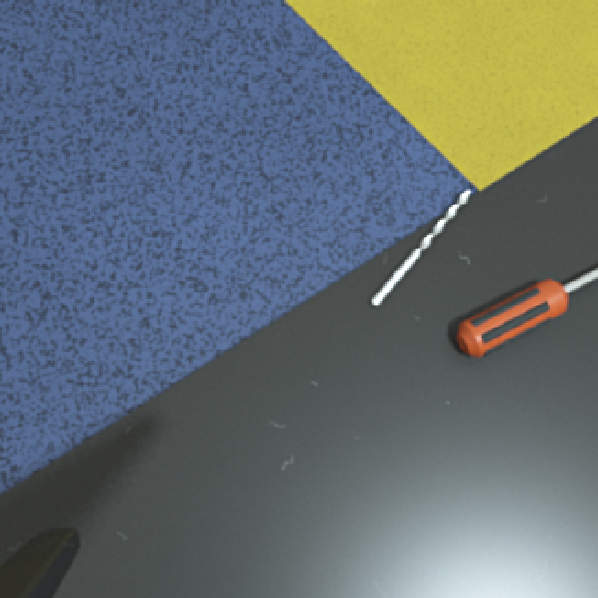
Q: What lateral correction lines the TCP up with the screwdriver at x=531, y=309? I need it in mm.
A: right: 54 mm
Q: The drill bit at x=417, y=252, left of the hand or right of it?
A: right
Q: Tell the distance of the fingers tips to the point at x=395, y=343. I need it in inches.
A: approximately 8.0 in
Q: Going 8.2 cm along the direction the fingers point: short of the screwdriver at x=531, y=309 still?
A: yes
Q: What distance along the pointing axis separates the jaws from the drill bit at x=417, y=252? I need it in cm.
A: approximately 21.7 cm
